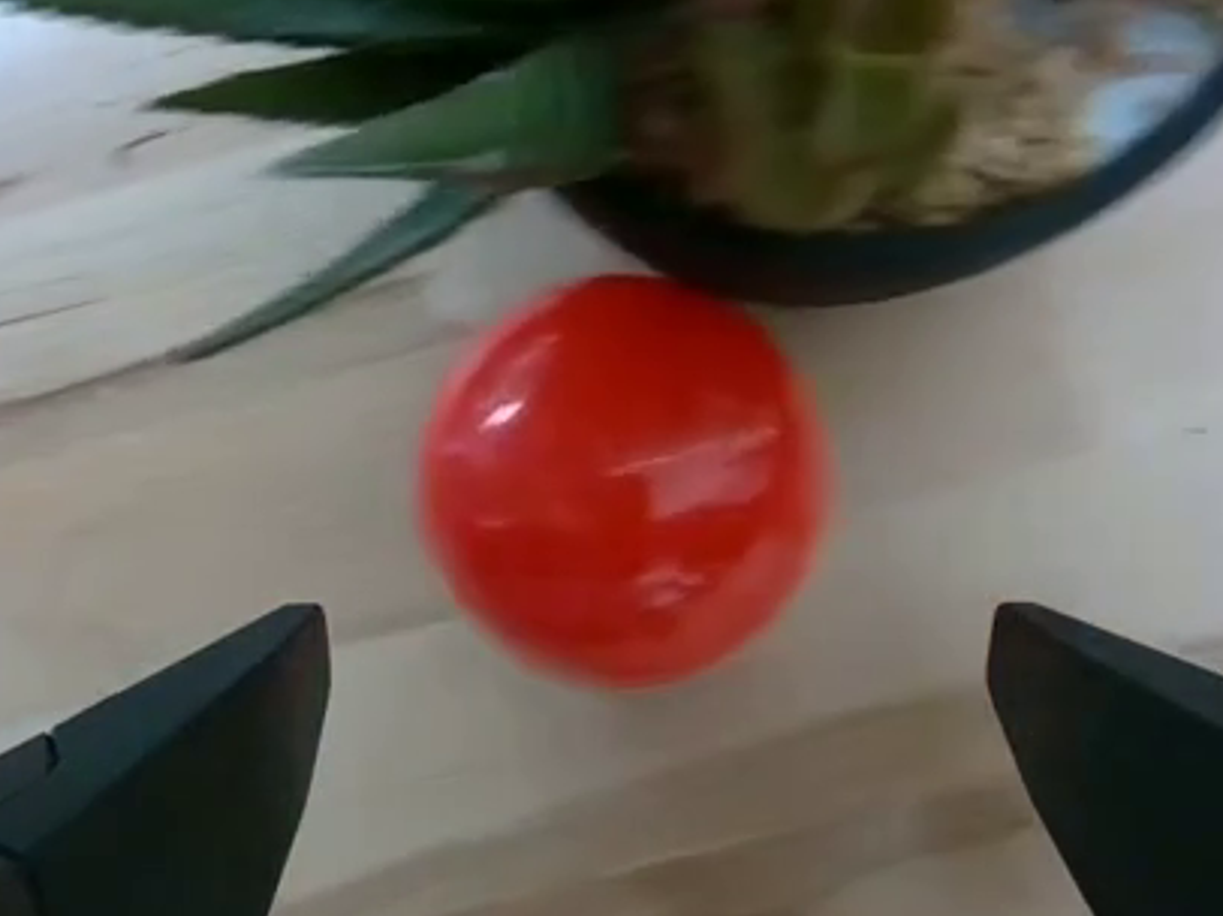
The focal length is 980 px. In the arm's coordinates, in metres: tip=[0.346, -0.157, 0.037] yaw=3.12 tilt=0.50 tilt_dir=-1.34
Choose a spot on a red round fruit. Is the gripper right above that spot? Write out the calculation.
Red round fruit: pixel (622, 483)
Where the gripper would land: (694, 642)
Offset right in the image ~ -0.008 m
Offset up in the image ~ 0.019 m
Image right, in the arm's axes = (cos(yaw), sin(yaw)) = (cos(3.12), sin(3.12)) = (-1.000, 0.022)
Image up, in the arm's axes = (-sin(yaw), cos(yaw)) = (-0.022, -1.000)
Move = offset right * image right + offset up * image up = -0.008 * (-1.000, 0.022) + 0.019 * (-0.022, -1.000) = (0.008, -0.019) m
New position = tip + move = (0.346, -0.157) + (0.008, -0.019) = (0.354, -0.176) m
Length of the move = sqrt(0.008**2 + (-0.019)**2) = 0.021 m
Lined up (within 0.02 m)? 0.021 >= 0.02, so no
